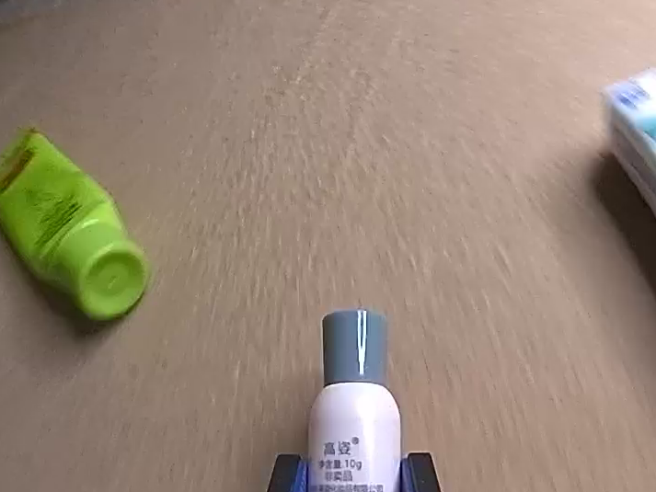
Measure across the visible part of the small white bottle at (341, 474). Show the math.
Actual size ≈ 1.8 cm
Edge pixels: (307, 474), (398, 475)
Apparent size = √((398 − 307)² + (475 − 474)²) = 91 px
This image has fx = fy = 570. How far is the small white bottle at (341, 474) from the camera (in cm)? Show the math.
Distance from the camera = focal length × actual size / apparent size = 570 × 1.8 / 91 = 11.3 cm
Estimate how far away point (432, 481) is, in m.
0.104
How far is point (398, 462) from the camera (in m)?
0.112
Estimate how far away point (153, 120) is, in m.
0.223
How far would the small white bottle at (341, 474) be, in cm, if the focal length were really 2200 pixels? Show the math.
Distance from the camera = focal length × actual size / apparent size = 2200 × 1.8 / 91 = 43.5 cm
